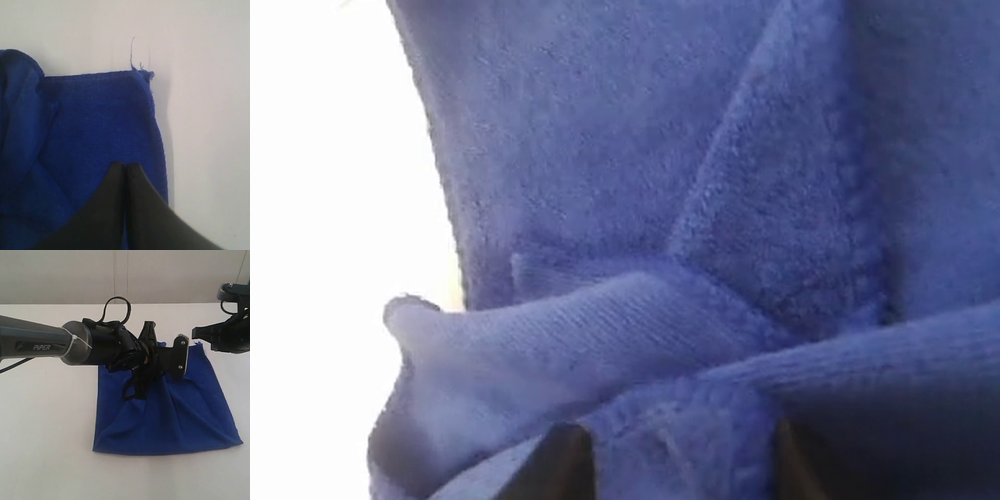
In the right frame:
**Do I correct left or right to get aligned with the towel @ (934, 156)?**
Right

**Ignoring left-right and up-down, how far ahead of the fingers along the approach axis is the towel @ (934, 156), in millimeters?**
Approx. 16 mm

